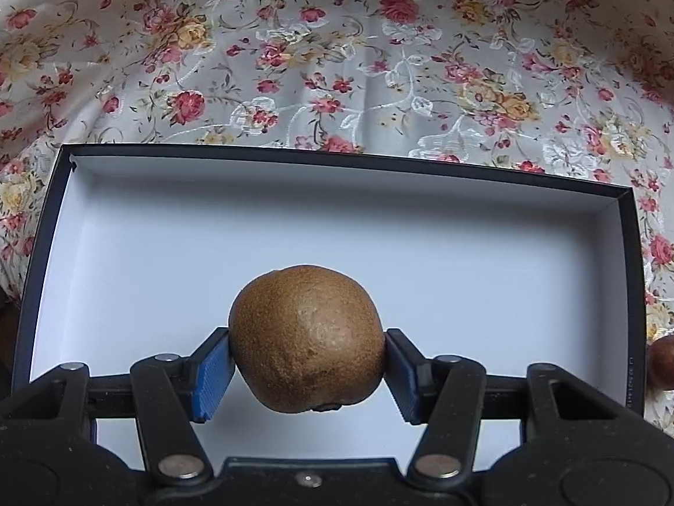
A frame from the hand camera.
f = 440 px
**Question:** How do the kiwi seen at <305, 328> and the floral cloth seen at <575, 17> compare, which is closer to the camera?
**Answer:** I'd say the kiwi.

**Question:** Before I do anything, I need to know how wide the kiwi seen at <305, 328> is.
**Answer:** roughly 47 mm

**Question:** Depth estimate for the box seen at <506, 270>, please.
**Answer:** Roughly 223 mm from the viewpoint.

